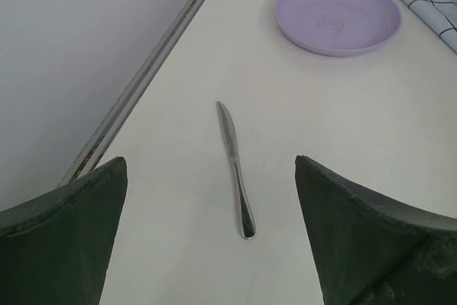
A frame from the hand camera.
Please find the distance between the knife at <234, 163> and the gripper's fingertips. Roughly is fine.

I'd put it at 21 centimeters.

